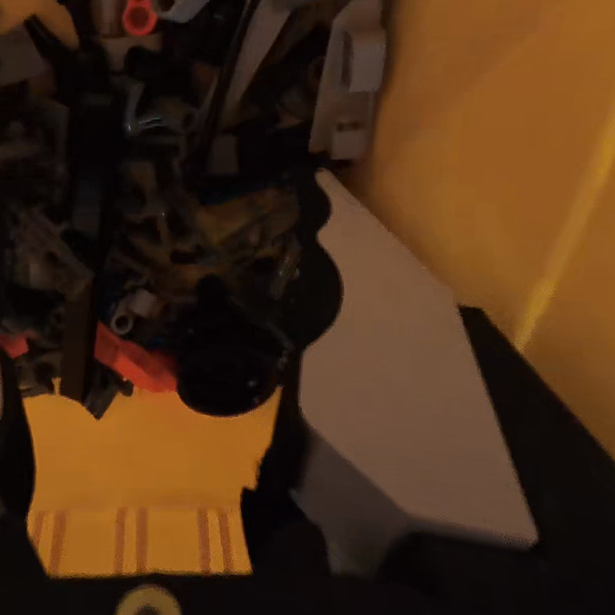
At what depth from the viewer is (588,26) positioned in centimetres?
8.8

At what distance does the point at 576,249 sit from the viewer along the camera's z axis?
97 millimetres

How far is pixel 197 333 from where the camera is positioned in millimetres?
174

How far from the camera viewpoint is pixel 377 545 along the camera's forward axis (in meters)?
0.07

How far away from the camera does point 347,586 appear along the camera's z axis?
0.06 meters

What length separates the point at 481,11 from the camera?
107mm

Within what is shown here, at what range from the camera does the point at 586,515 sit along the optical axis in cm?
7.6

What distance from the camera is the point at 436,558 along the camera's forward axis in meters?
0.07
